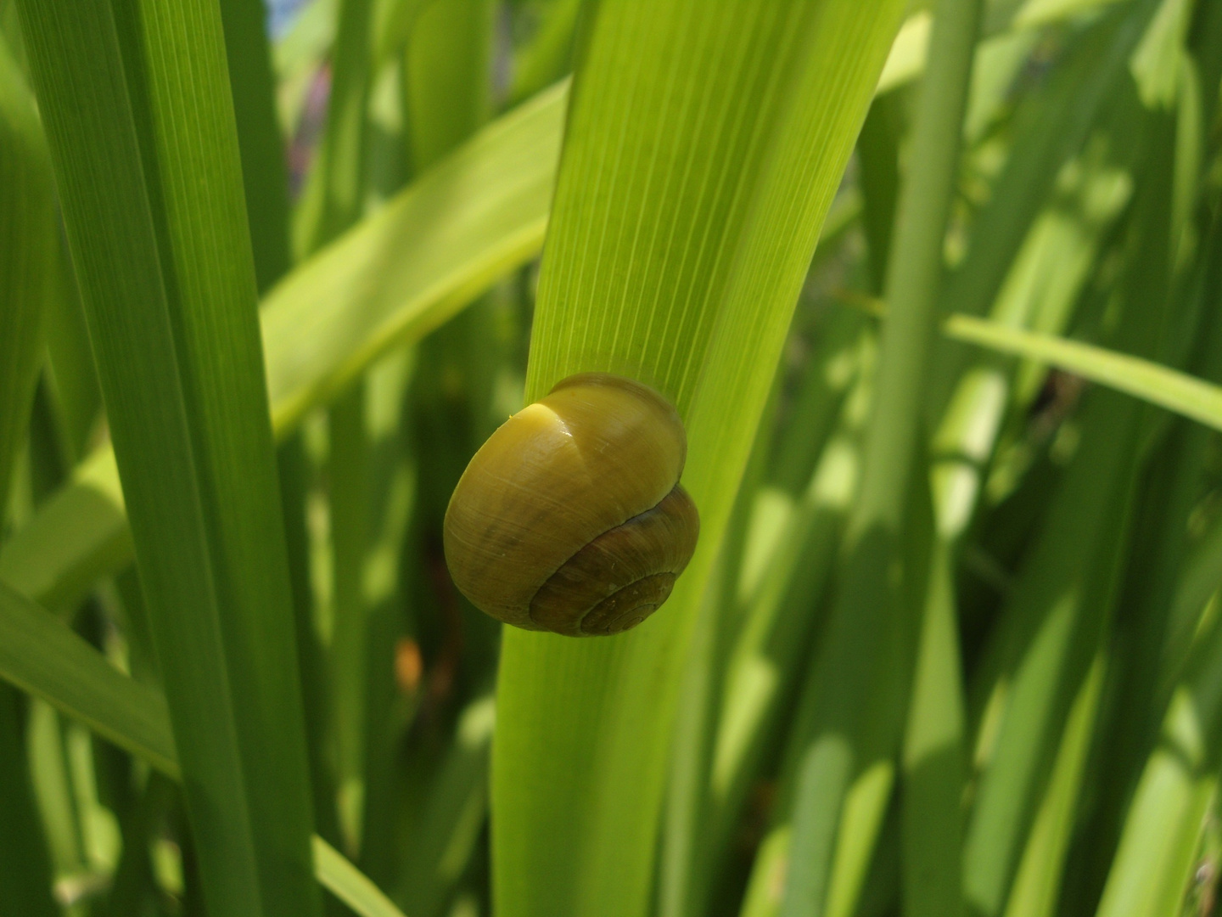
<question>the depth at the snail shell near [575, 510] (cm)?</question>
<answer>8.6</answer>
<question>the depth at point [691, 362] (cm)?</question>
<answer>8.0</answer>
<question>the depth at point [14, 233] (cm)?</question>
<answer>10.4</answer>
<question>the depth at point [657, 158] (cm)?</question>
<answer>7.0</answer>
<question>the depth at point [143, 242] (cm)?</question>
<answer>8.6</answer>
